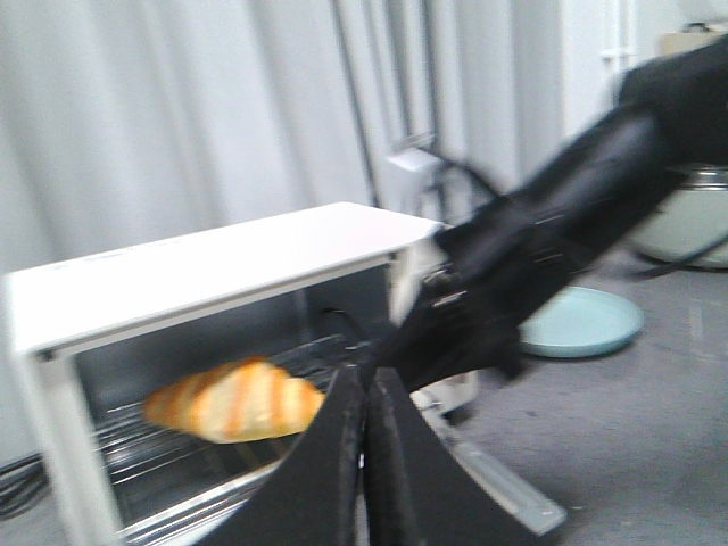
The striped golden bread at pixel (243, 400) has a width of 62 millimetres.
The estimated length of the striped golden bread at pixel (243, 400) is 146 millimetres.
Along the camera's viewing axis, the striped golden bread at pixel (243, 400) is 417 millimetres out.
